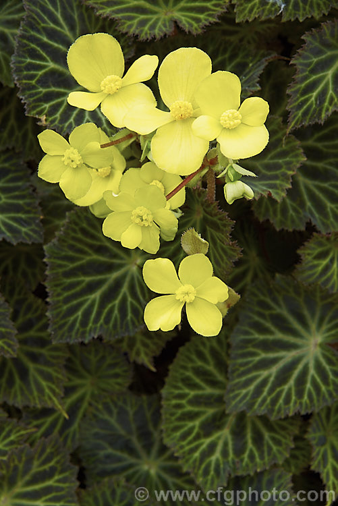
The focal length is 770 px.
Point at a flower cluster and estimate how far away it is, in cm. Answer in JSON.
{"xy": [168, 158], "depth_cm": 29.1}
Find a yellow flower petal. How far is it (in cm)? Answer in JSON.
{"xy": [183, 74], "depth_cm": 29.7}
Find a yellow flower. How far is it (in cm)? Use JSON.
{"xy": [180, 115], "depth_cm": 29.6}
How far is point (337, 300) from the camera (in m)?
0.426
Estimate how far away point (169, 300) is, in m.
0.314
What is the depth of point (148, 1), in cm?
38.8
